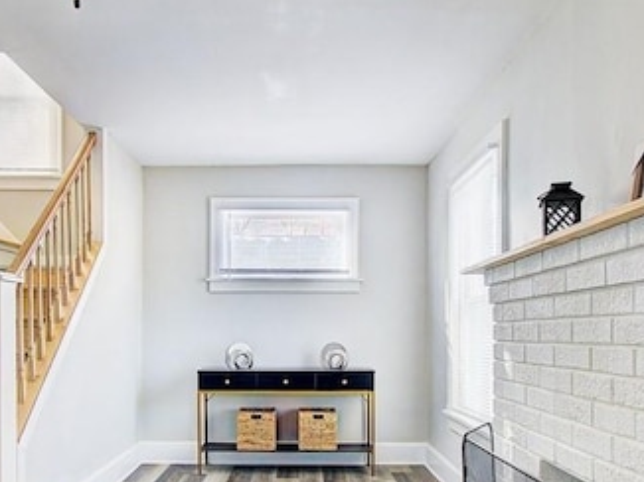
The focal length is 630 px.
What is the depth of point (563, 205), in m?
2.061
